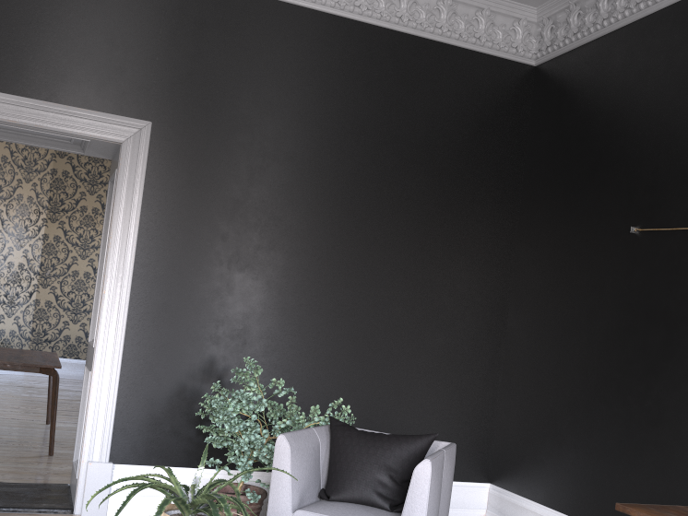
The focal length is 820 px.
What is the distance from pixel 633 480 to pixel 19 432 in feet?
18.7

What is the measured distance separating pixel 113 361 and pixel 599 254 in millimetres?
3185

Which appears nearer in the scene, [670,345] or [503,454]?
[670,345]

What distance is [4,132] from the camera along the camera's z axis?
5.53 m

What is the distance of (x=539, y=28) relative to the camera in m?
6.30

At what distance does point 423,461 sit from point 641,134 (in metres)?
2.63

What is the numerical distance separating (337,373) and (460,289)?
114 cm

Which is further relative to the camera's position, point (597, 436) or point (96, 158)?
point (96, 158)

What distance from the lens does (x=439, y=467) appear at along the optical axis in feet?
12.7

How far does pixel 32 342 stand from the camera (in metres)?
13.4

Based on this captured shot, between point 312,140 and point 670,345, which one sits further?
point 312,140

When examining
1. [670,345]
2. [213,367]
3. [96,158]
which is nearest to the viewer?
[670,345]

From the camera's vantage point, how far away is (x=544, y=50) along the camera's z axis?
243 inches

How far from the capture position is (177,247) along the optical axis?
210 inches

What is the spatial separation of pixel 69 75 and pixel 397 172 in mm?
2300

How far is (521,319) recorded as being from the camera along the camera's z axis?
603 cm

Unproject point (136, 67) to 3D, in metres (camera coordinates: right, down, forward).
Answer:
(-1.33, -1.22, 5.30)

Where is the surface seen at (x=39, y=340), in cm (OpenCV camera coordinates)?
(-506, 137, 1346)

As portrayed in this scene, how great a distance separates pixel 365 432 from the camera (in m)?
4.32

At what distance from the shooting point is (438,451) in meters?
4.01

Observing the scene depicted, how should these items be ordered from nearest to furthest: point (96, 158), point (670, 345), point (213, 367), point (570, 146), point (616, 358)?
point (670, 345), point (616, 358), point (213, 367), point (570, 146), point (96, 158)

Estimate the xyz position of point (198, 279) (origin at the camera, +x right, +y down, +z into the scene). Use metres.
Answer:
(-0.96, 0.14, 5.37)

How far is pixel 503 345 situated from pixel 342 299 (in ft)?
4.41
